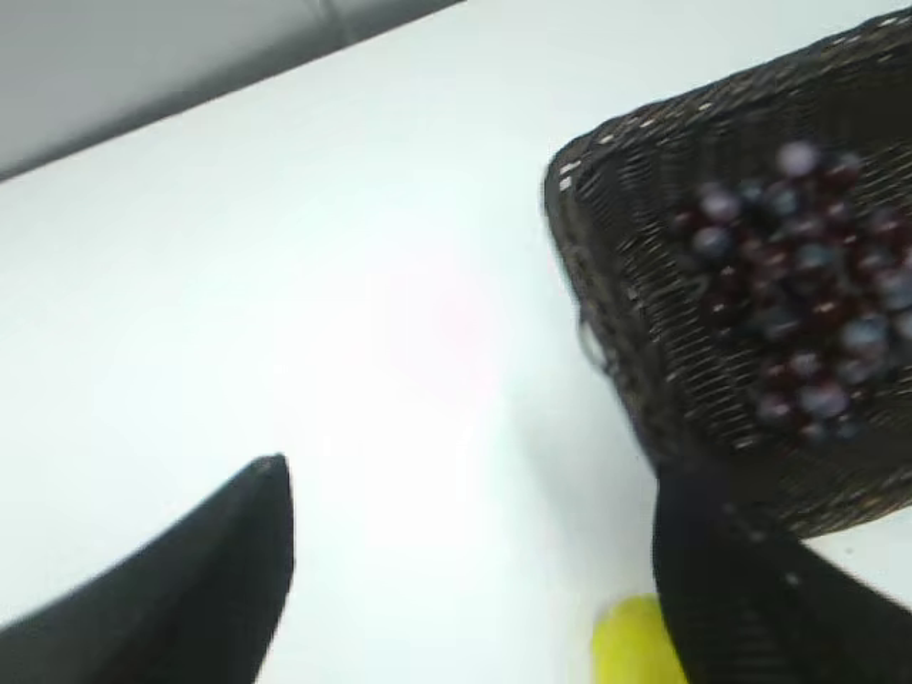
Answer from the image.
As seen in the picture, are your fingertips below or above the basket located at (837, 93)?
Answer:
below
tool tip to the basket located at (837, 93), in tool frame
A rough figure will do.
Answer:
right by 20 centimetres, up by 6 centimetres, forward by 29 centimetres
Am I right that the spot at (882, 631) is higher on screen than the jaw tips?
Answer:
no
